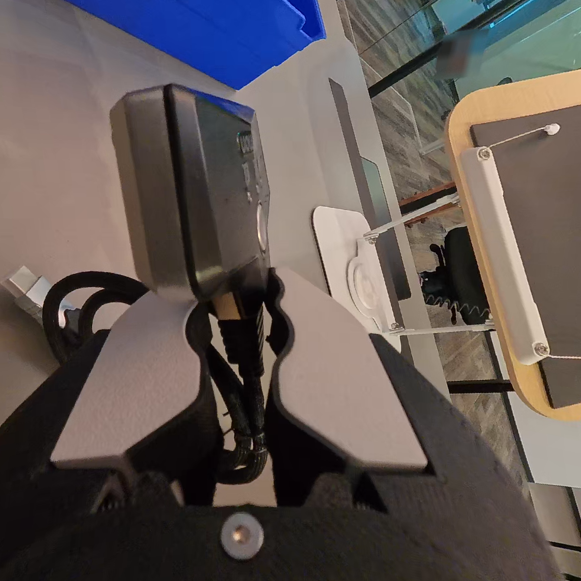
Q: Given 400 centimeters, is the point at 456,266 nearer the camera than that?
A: Yes.
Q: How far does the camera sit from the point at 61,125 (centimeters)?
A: About 21.1 centimeters.
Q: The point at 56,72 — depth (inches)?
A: About 8.5 inches.
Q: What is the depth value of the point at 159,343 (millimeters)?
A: About 83 millimeters.
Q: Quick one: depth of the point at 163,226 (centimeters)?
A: About 6.1 centimeters.
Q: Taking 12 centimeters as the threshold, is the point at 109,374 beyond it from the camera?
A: No.
